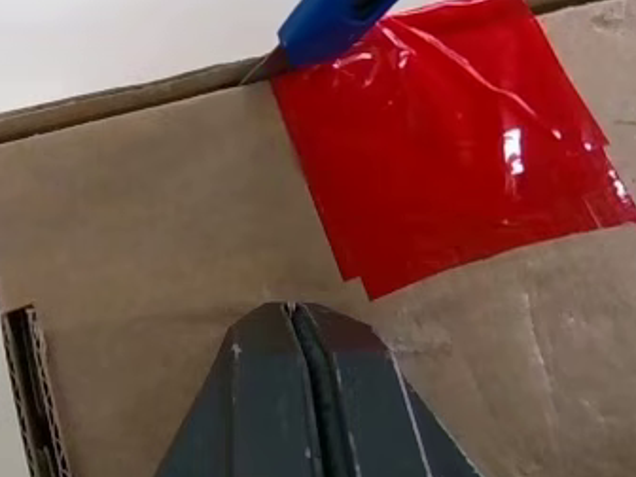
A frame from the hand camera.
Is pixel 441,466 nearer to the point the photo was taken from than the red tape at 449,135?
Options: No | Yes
Yes
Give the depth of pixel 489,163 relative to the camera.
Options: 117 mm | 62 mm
117 mm
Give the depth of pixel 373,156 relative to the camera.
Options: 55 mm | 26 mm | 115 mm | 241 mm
115 mm
